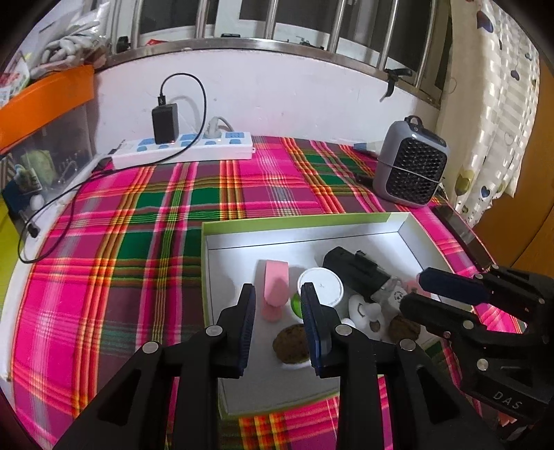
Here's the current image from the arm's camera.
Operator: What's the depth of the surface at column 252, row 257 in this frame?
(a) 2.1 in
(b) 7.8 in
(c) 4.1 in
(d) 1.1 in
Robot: b
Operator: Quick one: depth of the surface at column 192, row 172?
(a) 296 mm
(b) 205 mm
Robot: a
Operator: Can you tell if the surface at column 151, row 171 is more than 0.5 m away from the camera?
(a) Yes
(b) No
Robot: b
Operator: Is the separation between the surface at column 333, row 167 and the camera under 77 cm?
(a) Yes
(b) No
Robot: a
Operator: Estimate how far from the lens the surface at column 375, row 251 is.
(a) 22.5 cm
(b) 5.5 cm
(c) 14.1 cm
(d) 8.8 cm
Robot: a
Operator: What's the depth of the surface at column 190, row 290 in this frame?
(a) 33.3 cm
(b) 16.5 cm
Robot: b
